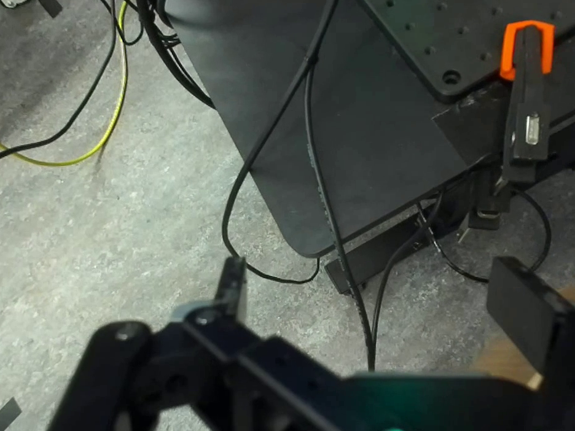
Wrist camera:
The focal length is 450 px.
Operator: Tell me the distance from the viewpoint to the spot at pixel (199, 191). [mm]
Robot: Depth: 1213 mm.
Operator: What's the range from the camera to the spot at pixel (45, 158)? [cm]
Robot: 138.4 cm.
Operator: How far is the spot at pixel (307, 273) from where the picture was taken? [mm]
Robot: The depth is 1066 mm.
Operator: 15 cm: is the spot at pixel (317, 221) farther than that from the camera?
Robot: yes
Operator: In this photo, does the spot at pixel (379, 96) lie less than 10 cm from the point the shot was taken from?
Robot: no
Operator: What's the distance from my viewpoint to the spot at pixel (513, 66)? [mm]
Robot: Roughly 289 mm.
